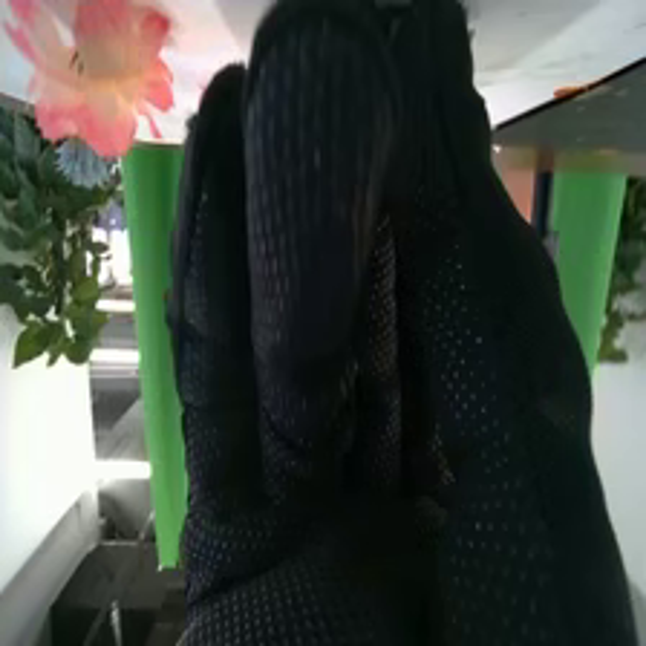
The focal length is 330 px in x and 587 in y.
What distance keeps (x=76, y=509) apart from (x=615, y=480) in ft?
15.656

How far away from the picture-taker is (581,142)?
240mm

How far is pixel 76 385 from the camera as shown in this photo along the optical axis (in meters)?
2.936

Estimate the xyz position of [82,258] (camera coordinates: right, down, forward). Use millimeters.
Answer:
(-1921, -276, 2547)

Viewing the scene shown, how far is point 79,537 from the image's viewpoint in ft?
9.848

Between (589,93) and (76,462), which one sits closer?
(589,93)

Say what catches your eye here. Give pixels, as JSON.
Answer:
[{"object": "pale blue flower", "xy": [82, 162]}, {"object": "pink flower", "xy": [99, 64]}]

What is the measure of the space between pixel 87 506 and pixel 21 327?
1.277m

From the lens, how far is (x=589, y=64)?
12.3cm

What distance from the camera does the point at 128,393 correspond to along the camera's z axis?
11.892 ft

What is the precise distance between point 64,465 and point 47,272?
1060 mm

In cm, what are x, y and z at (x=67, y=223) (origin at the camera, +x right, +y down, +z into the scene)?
(-190.9, -40.4, 238.9)

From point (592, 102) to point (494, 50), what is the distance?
0.081m

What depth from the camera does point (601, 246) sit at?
0.969 meters

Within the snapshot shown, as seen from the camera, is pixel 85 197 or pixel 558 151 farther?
pixel 85 197

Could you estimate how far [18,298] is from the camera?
2.229m

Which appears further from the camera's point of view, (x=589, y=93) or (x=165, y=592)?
(x=165, y=592)

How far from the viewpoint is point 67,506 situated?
9.421 ft
